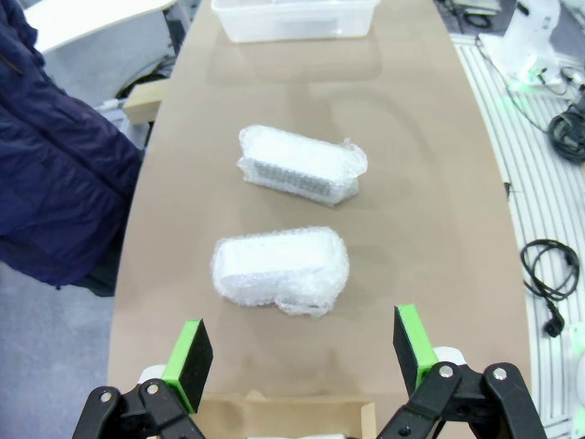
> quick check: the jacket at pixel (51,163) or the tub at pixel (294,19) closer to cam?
Pretty sure it's the jacket.
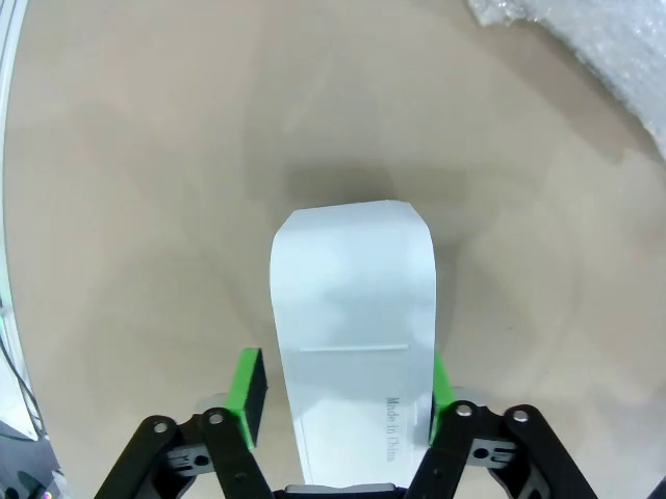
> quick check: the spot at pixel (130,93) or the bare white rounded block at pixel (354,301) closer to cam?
Pretty sure it's the bare white rounded block at pixel (354,301).
